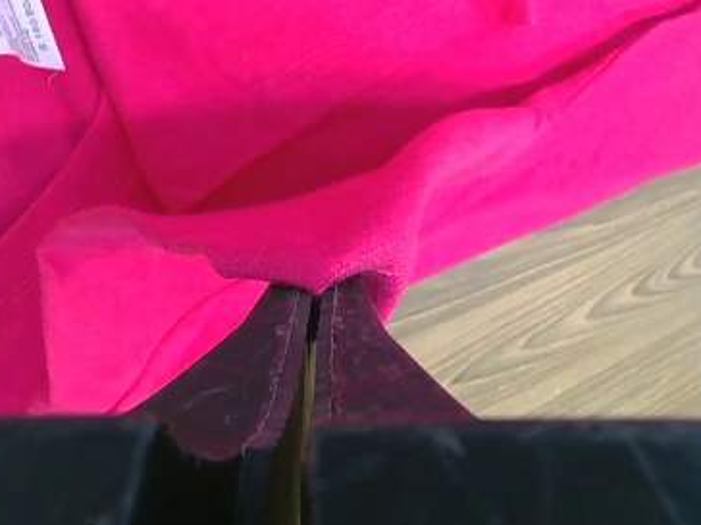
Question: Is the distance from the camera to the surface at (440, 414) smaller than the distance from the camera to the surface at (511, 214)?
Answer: yes

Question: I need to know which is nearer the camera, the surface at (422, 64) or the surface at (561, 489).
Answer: surface at (561, 489)

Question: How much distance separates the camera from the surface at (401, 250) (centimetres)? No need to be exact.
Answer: 15

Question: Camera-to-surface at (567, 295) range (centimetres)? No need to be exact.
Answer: 39

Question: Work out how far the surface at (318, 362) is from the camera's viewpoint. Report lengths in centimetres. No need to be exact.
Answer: 9

